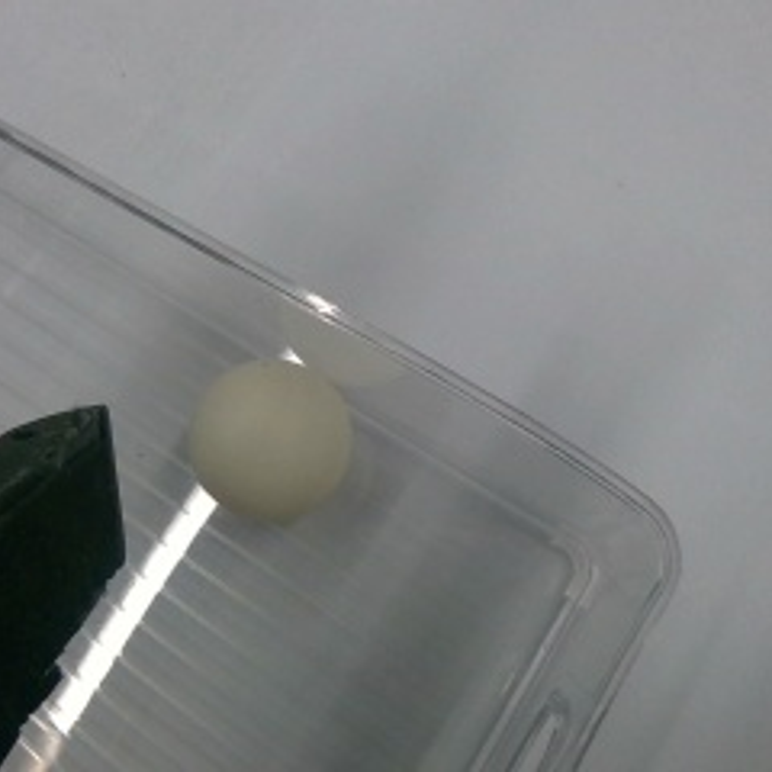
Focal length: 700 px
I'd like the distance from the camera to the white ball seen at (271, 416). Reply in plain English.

That's 19 cm.

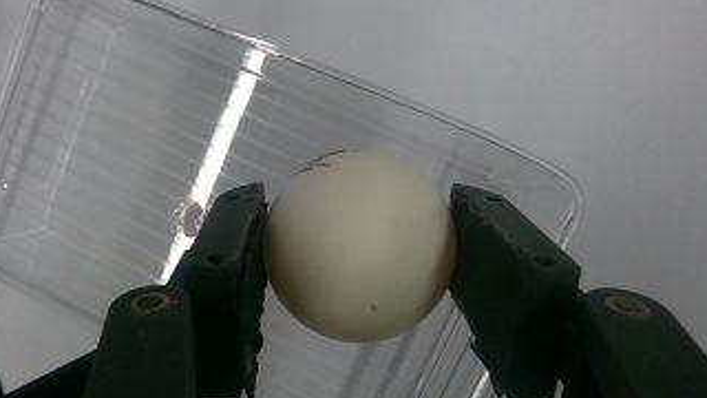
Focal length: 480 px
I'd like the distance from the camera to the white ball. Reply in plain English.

That's 8 cm.

